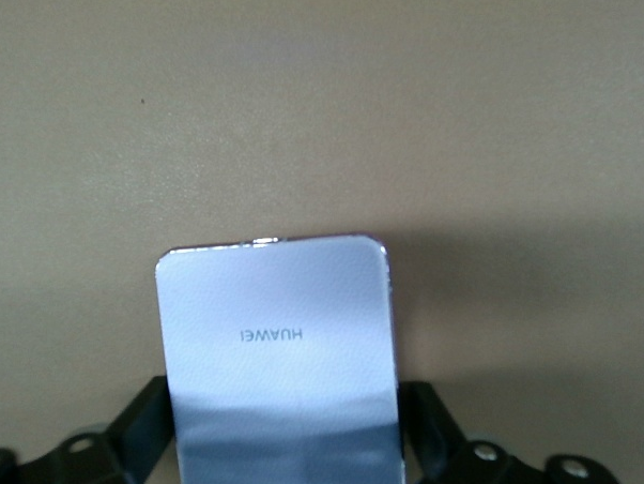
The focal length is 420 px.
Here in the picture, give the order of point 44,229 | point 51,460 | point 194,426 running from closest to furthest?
1. point 51,460
2. point 194,426
3. point 44,229

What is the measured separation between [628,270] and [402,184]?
8.0 cm

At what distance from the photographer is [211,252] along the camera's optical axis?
12.7cm

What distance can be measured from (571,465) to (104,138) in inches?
6.74

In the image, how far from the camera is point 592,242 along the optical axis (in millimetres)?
137

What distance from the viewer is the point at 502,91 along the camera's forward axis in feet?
0.448

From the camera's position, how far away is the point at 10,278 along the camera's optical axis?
0.504ft

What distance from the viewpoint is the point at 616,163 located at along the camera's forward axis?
0.135m

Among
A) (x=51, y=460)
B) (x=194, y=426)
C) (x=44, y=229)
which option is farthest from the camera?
(x=44, y=229)

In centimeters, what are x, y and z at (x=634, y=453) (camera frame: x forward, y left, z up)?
(13.9, -10.6, -7.2)

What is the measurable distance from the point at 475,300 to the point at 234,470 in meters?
0.096

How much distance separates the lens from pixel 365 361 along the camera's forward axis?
0.411 ft

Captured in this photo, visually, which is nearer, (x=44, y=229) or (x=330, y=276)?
(x=330, y=276)

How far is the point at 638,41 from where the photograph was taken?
0.435 feet

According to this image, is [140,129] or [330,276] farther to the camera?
[140,129]

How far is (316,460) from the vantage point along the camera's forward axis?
0.419 feet

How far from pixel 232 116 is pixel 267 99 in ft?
0.045

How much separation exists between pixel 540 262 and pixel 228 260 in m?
0.103

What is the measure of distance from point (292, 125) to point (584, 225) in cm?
10.4

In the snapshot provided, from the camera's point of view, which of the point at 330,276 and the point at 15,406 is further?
the point at 15,406

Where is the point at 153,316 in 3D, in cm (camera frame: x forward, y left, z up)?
(15.0, 6.1, -2.7)

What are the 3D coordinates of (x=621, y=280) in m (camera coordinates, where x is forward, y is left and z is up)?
(0.137, -0.100, -0.013)

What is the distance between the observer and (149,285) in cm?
14.9
